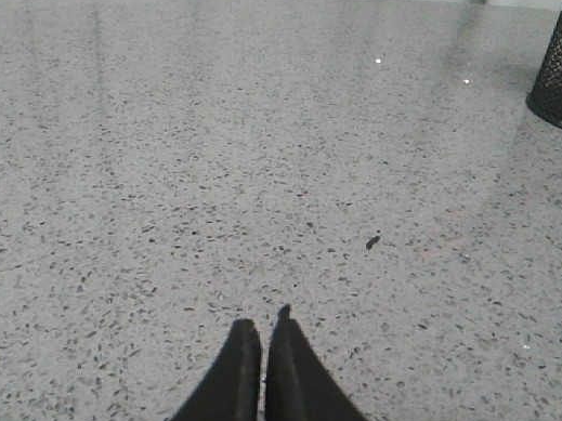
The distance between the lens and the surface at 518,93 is 36 cm.
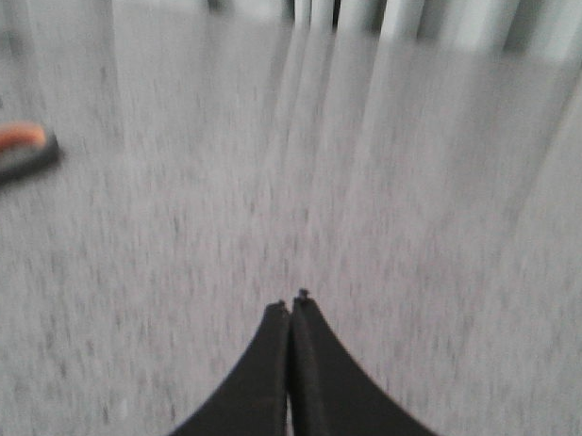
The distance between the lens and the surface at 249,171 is 29 cm.
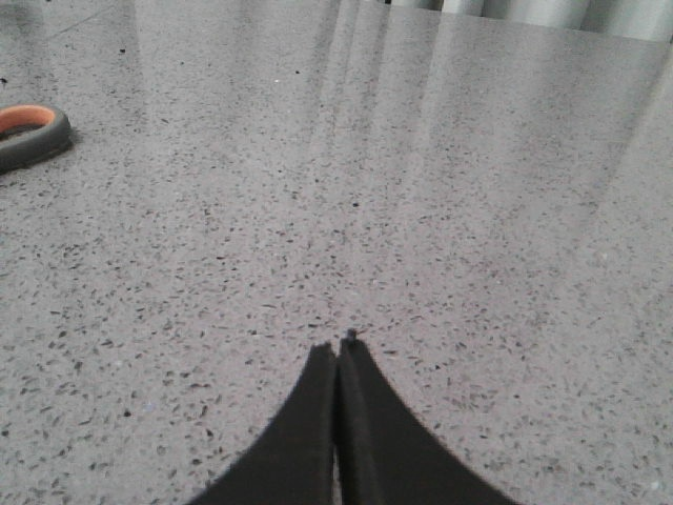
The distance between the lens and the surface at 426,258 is 22 cm.
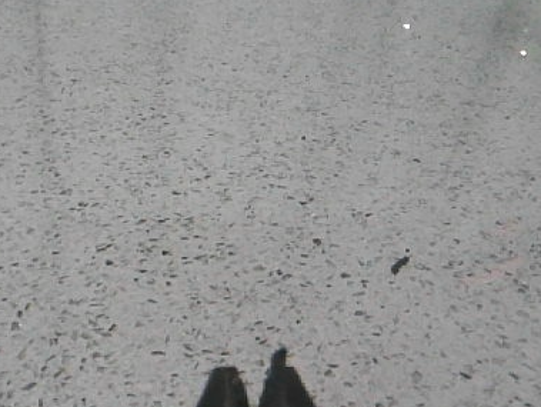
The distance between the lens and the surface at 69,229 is 22 cm.
